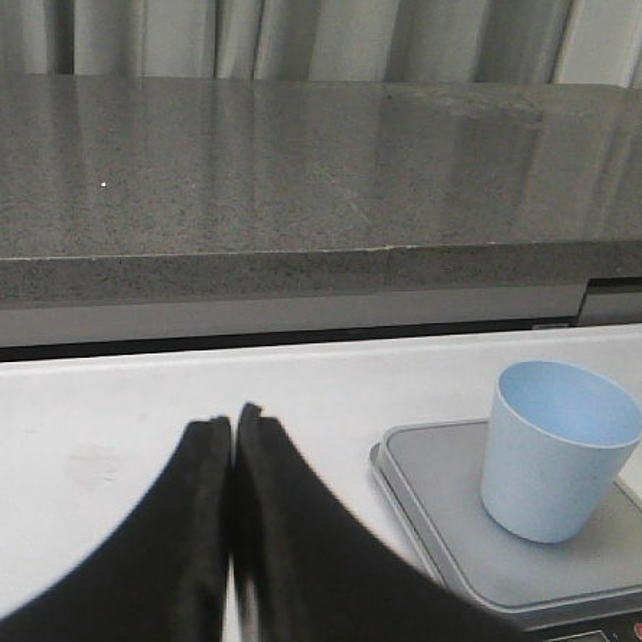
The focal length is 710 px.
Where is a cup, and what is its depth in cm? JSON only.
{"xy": [569, 469], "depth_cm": 35.8}
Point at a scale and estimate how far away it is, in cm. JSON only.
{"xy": [603, 593], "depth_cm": 37.4}
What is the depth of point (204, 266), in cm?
57.0
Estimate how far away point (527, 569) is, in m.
0.383
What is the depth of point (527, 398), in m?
0.404
